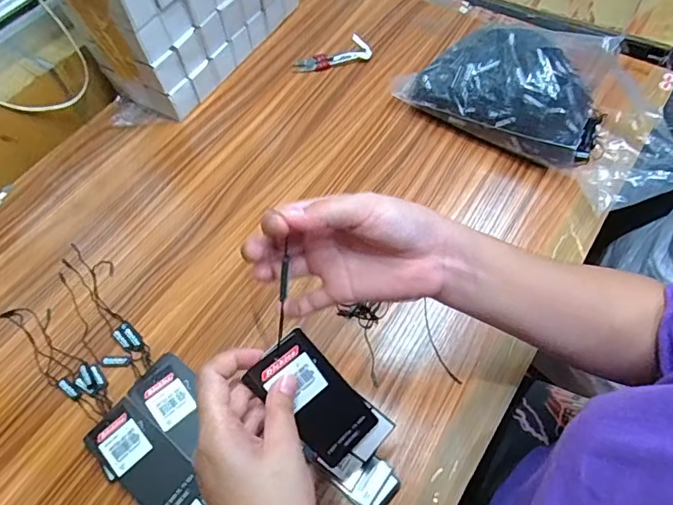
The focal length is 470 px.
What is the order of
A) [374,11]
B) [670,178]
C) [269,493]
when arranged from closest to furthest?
1. [269,493]
2. [670,178]
3. [374,11]

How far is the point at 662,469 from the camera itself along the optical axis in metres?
0.226

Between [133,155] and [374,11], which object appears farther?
[374,11]

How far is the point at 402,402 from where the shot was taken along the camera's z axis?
43.1cm

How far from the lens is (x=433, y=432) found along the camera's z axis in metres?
0.413

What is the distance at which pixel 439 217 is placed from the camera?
0.297 m

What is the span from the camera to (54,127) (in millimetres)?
615

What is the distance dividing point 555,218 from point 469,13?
0.366 metres

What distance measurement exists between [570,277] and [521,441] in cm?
21.6

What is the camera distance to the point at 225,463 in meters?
0.250

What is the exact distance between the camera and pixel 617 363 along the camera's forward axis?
339mm

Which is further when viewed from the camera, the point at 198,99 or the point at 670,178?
the point at 198,99

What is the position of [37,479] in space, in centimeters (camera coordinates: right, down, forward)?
(-26.2, 19.9, 41.4)

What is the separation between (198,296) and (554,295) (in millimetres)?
337

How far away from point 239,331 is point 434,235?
254mm

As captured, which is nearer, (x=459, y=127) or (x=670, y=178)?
(x=670, y=178)

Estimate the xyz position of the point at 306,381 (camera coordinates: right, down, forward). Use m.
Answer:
(-0.020, 0.086, 0.317)

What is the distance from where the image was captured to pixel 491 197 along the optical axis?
1.747 ft

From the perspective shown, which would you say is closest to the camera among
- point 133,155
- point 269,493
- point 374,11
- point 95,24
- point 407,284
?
point 269,493

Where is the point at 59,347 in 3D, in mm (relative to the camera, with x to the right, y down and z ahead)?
(-277, 95, 473)

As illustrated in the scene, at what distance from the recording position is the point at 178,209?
549 mm

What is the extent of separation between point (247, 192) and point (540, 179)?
0.338 m

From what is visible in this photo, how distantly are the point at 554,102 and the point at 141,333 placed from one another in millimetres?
491
